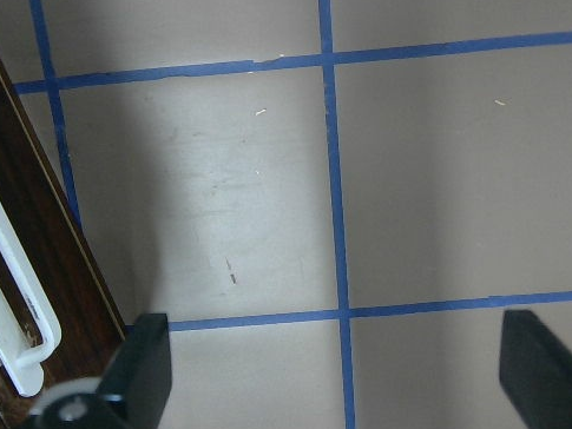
left or right of the jaws: the handle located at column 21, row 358
Answer in a sentence. -> To bring the tool in line with the handle, nudge it left.
Along the direction of approach, how far does the handle lie ahead of the tips? Answer in a sentence. -> Measured along the approach axis, the fingertips are short of the handle by 17.1 centimetres.
how much up/down does the arm need to go, in the end effector's frame, to face the handle straight on
Answer in a sentence. -> In the gripper frame, the vertical correction needed to align with the handle is 10.8 centimetres down.
